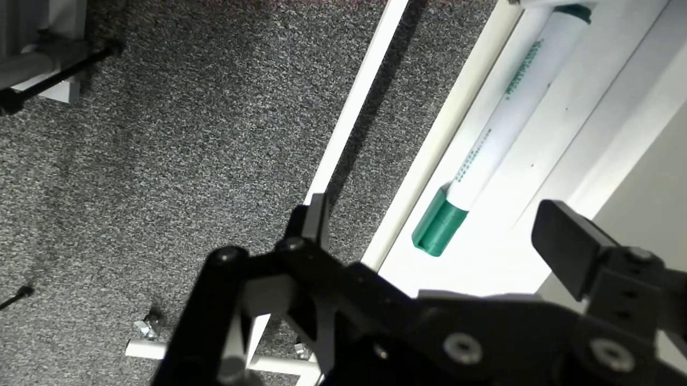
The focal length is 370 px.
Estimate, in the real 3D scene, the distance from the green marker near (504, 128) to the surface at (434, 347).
Approximately 5.9 in.
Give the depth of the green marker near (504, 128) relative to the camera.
Approximately 7.5 in.
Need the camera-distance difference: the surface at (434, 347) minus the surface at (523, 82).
Approximately -4.3 in.
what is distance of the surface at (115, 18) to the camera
Approximately 27.7 in.
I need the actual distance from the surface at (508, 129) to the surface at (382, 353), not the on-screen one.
Approximately 5.9 in.
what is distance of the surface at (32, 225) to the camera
Approximately 33.9 in.
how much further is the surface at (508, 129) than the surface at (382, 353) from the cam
Approximately 4.3 in.
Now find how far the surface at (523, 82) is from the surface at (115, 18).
Approximately 31.0 in.
